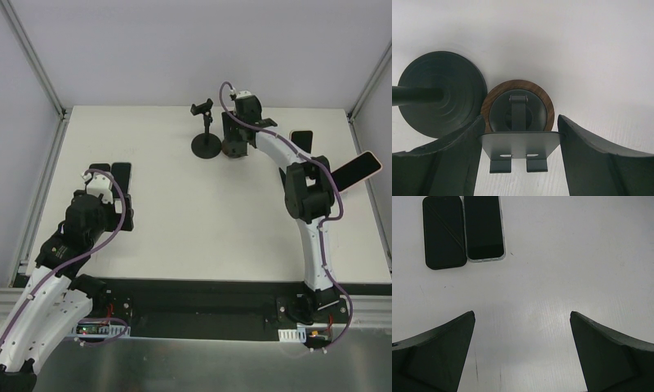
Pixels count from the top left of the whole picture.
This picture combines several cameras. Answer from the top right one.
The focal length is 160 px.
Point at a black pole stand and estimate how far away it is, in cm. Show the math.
Position in the image: (441, 94)
Edge pixels: (408, 122), (472, 63)
Size in pixels = √((472 − 408)² + (122 − 63)²) = 87 px
Physical size ≈ 11.2 cm
Depth = focal length × physical size ÷ size in pixels = 160 × 11.2 ÷ 87 = 20.6 cm
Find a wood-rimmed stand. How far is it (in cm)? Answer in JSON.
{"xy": [517, 110], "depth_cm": 16.5}
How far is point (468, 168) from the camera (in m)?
0.103
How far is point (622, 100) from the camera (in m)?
0.216
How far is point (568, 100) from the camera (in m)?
0.215
